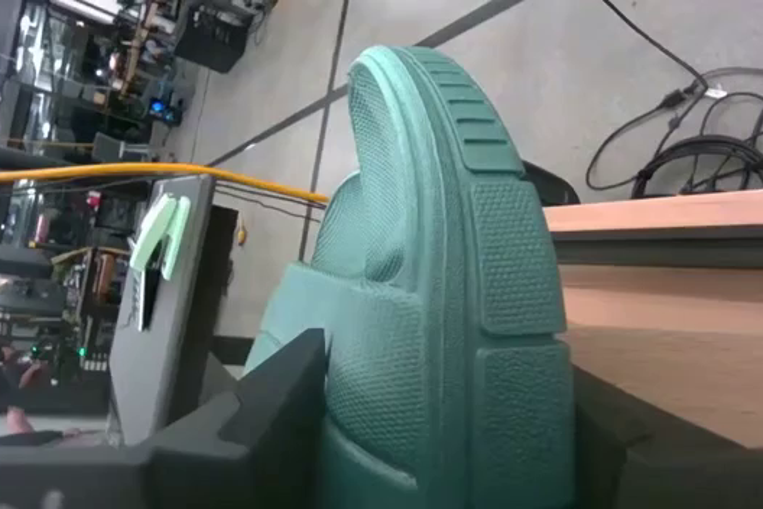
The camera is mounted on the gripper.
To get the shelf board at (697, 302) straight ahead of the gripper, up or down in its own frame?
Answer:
Down
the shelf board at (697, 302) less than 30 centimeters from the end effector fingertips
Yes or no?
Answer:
Yes
